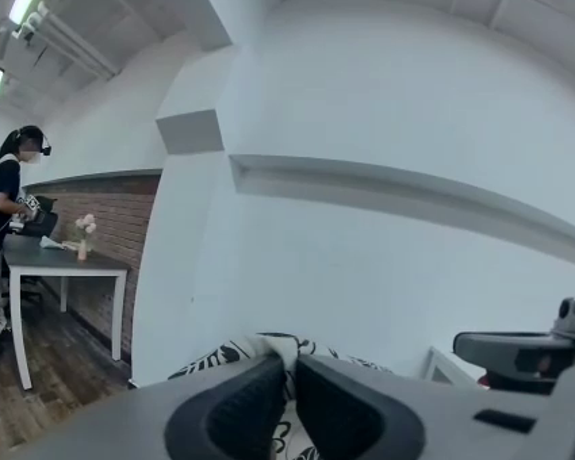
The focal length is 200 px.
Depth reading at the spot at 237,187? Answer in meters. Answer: ~1.098 metres
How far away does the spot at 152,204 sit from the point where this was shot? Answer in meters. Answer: ~1.289 metres
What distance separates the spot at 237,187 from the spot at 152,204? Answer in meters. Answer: ~0.706 metres
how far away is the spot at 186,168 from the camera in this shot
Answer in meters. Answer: ~1.004 metres
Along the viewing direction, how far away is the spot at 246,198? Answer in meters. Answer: ~1.087 metres
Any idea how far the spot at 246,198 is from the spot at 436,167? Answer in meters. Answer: ~0.913 metres
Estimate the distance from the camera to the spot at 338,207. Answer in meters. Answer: ~0.966 metres
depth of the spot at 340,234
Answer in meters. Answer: ~0.940 metres
